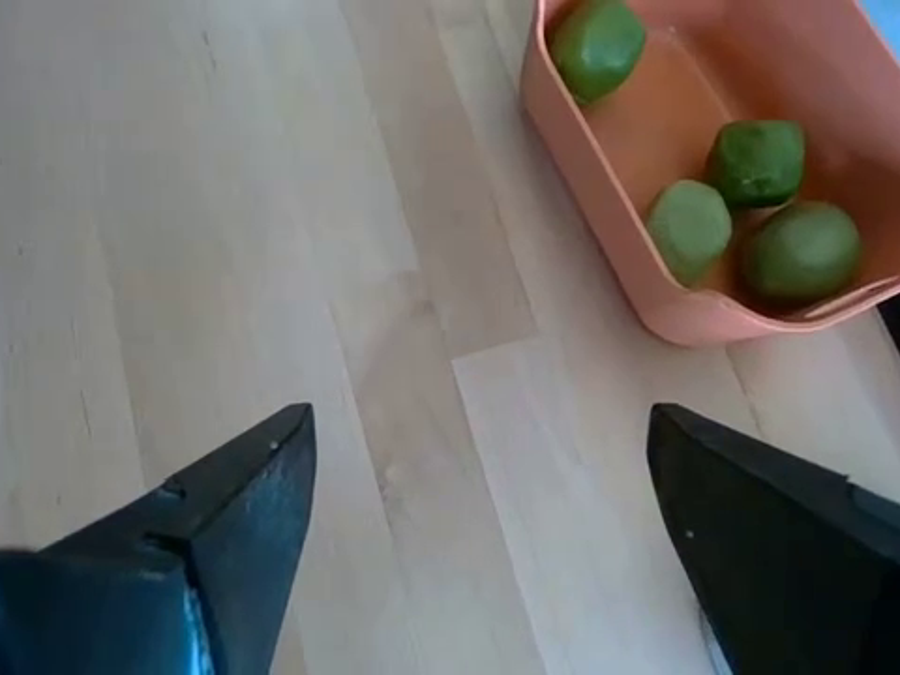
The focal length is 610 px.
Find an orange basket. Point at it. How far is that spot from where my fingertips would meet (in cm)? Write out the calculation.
Where the fingertips would meet: at (481, 440), depth ~ 10.9 cm
Orange basket: at (747, 59), depth ~ 32.7 cm
Forward = object depth - fingertip depth = 32.7 - 10.9 = 21.8 cm
Right of the fingertips ~ 16.5 cm
Down from the fingertips ~ -16.9 cm
Total distance = sqrt(forward**2 + right**2 + down**2) = sqrt(21.8**2 + 16.5**2 + (-16.9)**2) = 32.1 cm
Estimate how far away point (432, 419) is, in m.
0.272
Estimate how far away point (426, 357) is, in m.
0.280
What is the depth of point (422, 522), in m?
0.259
